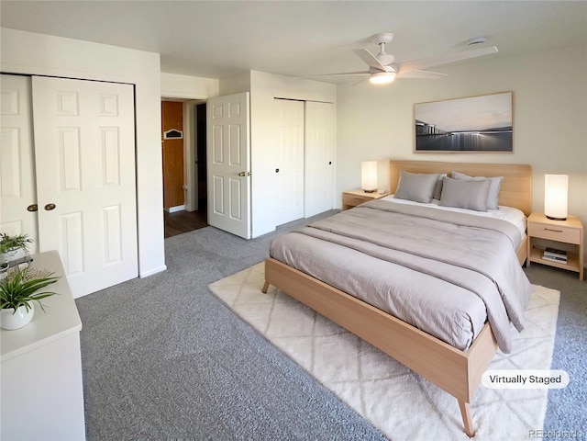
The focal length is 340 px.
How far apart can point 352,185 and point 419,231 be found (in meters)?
2.95

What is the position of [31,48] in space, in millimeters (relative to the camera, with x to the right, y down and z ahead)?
(-2031, -1334, 2605)

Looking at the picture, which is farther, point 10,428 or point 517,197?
point 517,197

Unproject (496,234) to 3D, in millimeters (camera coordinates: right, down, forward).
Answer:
(1732, 121, 2865)

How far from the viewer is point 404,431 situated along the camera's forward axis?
66.4 inches

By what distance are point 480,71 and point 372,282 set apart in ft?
11.1

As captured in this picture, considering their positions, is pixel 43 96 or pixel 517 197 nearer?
pixel 43 96

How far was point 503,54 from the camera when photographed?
3.73 metres

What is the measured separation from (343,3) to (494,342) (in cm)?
234

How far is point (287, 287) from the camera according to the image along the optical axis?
2807 millimetres

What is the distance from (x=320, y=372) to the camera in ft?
6.92

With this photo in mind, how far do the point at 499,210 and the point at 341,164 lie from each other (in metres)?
2.81

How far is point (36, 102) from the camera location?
266cm

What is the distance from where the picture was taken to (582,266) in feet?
11.1

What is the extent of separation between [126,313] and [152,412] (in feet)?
4.00

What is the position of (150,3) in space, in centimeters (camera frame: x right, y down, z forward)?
(-94, -143, 222)

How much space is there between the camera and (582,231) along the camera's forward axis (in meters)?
3.28

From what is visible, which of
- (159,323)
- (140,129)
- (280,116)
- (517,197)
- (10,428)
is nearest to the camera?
(10,428)

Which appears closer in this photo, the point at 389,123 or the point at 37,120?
the point at 37,120

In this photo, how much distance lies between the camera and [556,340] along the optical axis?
93.9 inches

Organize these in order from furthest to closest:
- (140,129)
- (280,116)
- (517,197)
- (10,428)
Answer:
(280,116), (517,197), (140,129), (10,428)

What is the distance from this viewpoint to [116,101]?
10.2 feet

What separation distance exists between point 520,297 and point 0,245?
3322 millimetres
